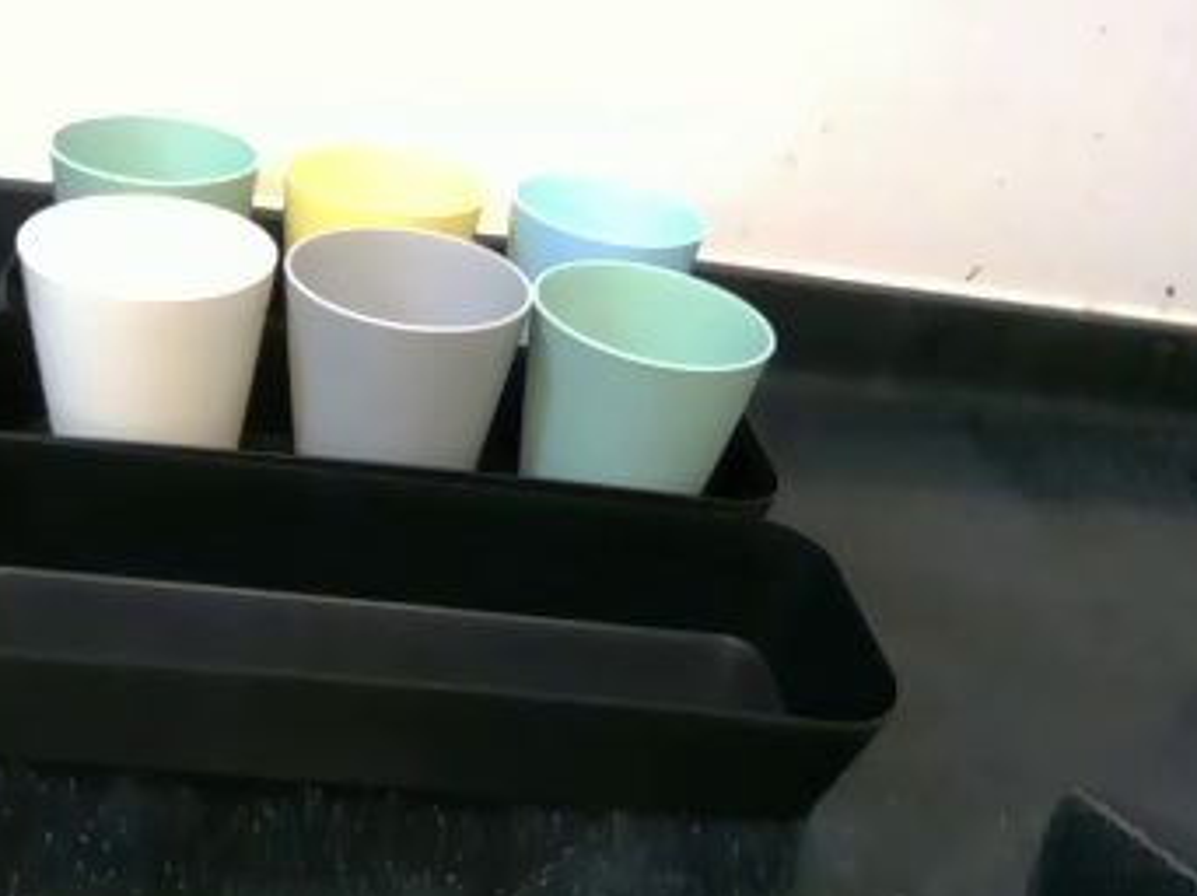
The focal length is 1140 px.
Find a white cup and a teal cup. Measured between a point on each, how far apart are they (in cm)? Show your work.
White cup: at (148, 267), depth ~ 38.1 cm
Teal cup: at (596, 407), depth ~ 36.6 cm
Gap in the image plane ~ 15.6 cm
Depth gap = 38.1 - 36.6 = 1.5 cm
Straight-line distance = sqrt(gap in the image plane**2 + depth gap**2) = sqrt(15.6**2 + 1.5**2) = 15.7 cm
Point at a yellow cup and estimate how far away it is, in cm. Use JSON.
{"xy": [358, 187], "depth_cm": 47.3}
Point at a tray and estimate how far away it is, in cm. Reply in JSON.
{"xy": [124, 607], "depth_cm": 34.2}
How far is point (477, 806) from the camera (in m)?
0.301
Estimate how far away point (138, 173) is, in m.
0.458
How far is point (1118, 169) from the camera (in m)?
0.518
